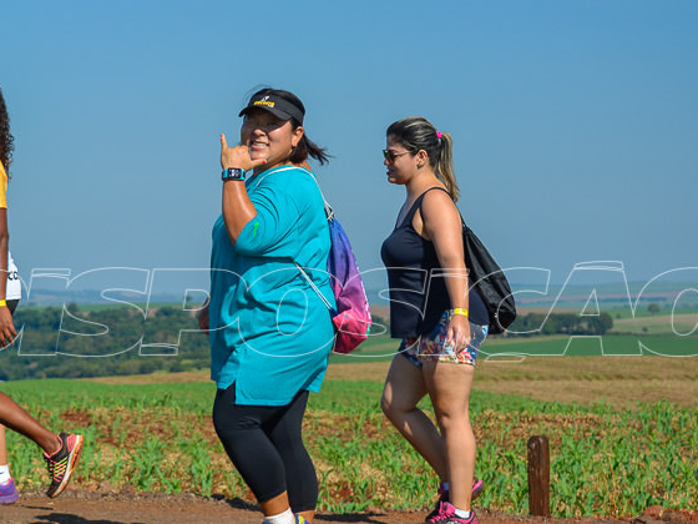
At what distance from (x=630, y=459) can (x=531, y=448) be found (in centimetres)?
212

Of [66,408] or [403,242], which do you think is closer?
[403,242]

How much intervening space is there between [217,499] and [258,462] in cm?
279

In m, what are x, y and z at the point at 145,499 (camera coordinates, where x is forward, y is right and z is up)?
(7.02, -1.29, -1.51)

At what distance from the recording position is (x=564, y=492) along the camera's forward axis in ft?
26.0

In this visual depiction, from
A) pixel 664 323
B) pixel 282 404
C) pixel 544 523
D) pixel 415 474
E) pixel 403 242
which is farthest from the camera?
pixel 664 323

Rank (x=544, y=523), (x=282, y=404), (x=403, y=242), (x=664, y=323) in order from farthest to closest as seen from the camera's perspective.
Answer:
(x=664, y=323) → (x=544, y=523) → (x=403, y=242) → (x=282, y=404)

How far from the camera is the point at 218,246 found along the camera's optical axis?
15.3ft

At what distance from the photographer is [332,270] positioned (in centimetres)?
489

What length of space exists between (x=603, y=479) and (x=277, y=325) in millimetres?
4921

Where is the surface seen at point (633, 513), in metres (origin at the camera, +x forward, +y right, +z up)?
(8.04, 1.97, -1.75)

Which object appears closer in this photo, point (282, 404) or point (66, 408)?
point (282, 404)

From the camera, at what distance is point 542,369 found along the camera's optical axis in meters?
24.6

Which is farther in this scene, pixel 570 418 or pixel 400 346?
pixel 570 418

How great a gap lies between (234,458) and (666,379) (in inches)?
737

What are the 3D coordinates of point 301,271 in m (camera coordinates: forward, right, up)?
(4.63, -0.20, -0.04)

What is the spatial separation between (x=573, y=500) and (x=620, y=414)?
658 centimetres

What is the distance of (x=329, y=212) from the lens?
492cm

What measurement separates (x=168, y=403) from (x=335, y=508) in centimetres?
718

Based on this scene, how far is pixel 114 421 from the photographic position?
1215cm

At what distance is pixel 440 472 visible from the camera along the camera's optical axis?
6082 millimetres

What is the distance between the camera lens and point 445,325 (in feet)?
18.8

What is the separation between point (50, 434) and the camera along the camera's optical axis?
247 inches
